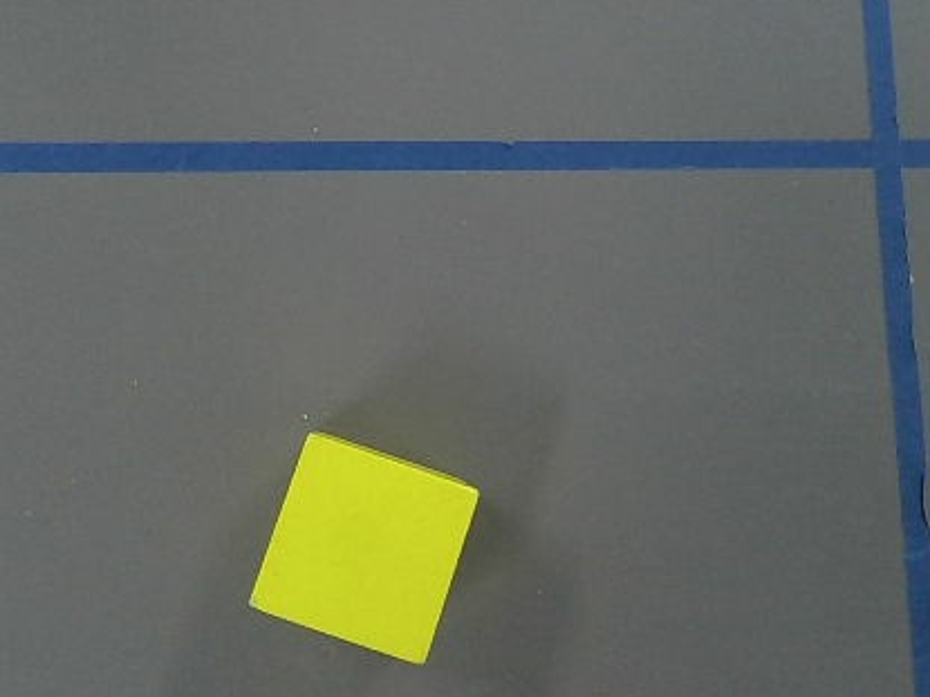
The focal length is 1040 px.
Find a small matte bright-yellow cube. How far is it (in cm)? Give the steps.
Location: (373, 527)
Edges: (336, 635), (395, 458)
Span in the image = sqrt((395 - 336)**2 + (635 - 458)**2) = 187 px
Actual span ~ 5.0 cm
Distance = focal length * actual span / span in the image = 1040 * 5.0 / 187 = 27.8 cm
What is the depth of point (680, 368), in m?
0.348
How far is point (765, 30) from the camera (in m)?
0.365
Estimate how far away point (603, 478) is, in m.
0.342
